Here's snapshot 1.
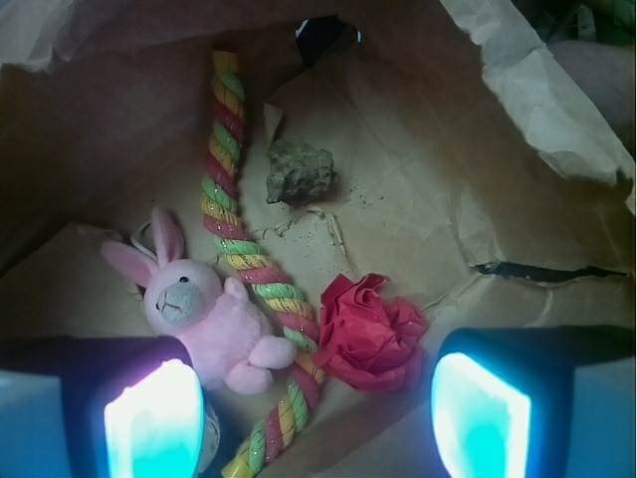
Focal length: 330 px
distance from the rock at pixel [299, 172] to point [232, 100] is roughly 59 mm
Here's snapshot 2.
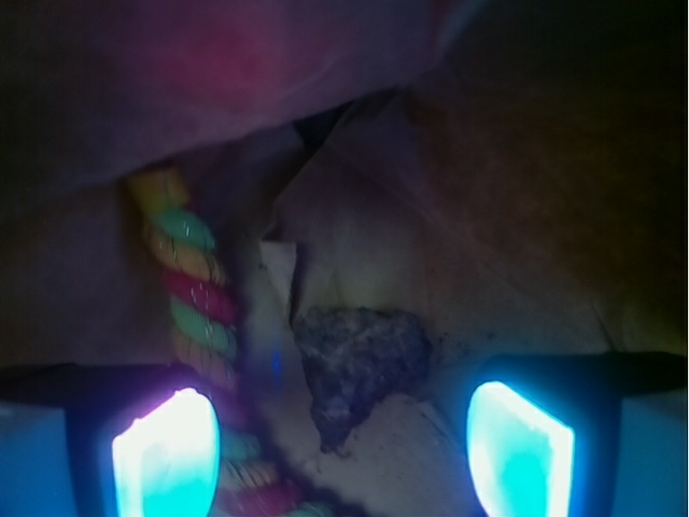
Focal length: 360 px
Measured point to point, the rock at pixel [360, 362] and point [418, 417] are 45 mm apart.
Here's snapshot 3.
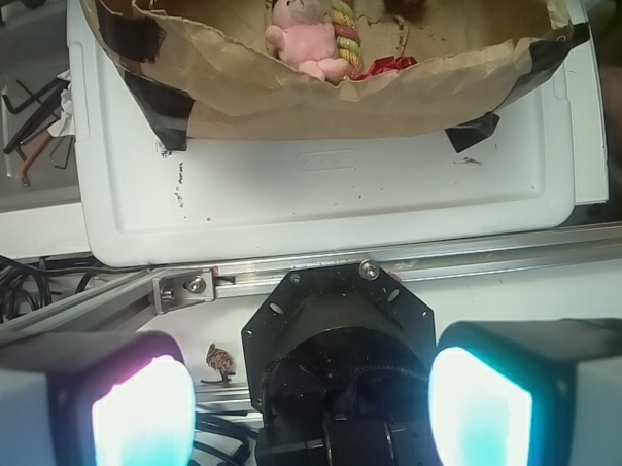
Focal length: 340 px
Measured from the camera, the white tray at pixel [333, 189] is 294 mm away.
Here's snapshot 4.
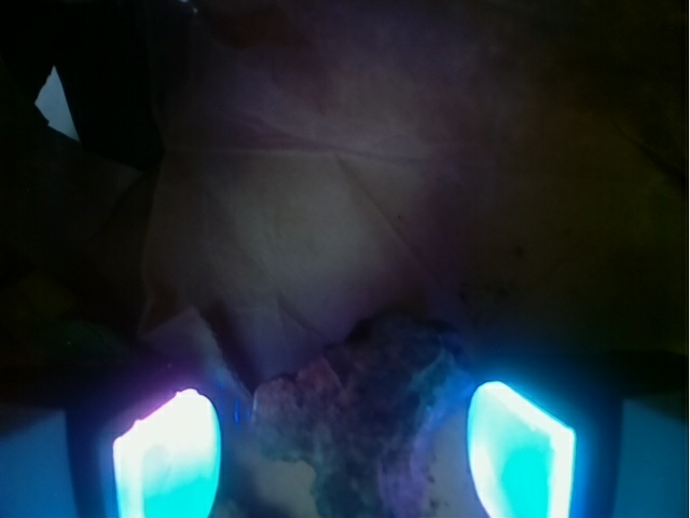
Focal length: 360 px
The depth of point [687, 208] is 85 mm.
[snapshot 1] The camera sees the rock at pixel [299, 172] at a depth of 165 mm.
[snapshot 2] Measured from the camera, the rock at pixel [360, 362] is 88 mm away.
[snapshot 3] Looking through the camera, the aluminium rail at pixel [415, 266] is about 298 mm away.
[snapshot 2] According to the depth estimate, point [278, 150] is 116 mm from the camera.
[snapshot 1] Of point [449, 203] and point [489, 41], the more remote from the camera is point [449, 203].
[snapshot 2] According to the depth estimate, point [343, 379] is 86 mm from the camera.
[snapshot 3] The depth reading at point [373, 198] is 295 mm.
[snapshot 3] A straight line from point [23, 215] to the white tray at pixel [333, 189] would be 300 mm long.
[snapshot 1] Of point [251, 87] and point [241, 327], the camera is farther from point [251, 87].
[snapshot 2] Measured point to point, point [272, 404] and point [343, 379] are 40 mm apart.
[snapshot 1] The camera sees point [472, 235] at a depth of 179 mm.
